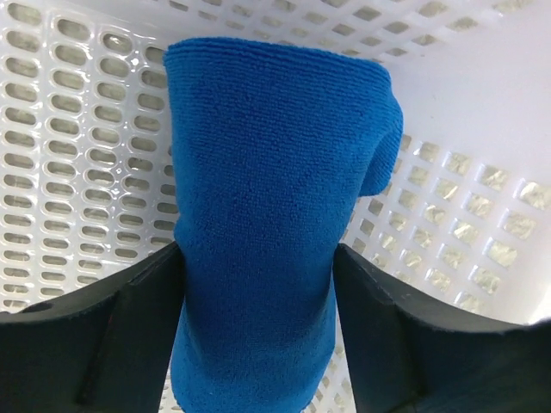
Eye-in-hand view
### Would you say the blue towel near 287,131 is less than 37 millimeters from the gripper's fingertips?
Nope

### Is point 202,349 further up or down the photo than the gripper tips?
Down

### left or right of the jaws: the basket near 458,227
Right

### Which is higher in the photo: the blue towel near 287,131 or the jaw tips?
The blue towel near 287,131

